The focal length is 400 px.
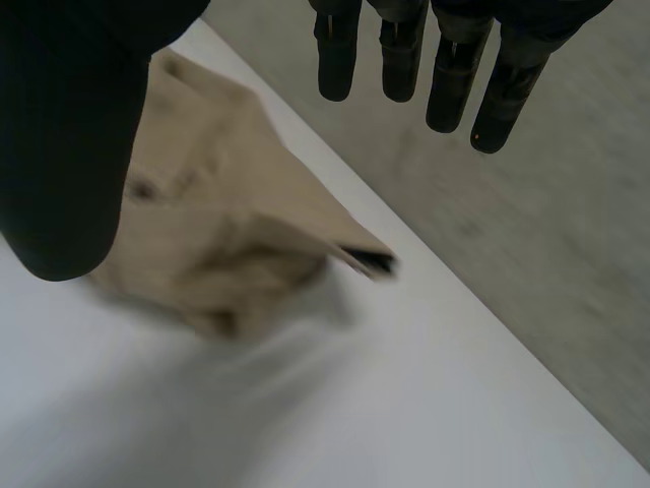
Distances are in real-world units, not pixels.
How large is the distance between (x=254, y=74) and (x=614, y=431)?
87.4cm

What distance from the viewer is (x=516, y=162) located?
1.979 feet

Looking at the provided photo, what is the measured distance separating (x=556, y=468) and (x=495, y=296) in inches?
9.66

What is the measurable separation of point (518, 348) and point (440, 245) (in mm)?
199

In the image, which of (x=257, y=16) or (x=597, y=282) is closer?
(x=597, y=282)

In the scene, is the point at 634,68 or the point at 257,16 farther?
the point at 257,16

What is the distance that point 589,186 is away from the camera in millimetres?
557

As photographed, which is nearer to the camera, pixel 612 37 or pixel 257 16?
pixel 612 37

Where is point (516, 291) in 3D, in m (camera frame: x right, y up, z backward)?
(0.306, -0.079, -0.625)

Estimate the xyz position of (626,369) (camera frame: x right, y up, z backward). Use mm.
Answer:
(431, -182, -560)

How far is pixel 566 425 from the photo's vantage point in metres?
0.549

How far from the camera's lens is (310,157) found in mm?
712

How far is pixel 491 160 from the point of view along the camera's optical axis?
2.040 feet

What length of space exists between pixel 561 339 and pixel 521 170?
0.858 ft

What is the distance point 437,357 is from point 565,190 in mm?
306

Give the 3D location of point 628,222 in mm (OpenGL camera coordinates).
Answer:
(417, 25, -539)

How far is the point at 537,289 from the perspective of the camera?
609 millimetres

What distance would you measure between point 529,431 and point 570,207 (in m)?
0.313

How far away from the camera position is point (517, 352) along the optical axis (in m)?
0.605

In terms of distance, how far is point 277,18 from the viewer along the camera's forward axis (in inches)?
31.36

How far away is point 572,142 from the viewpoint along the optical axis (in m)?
0.562
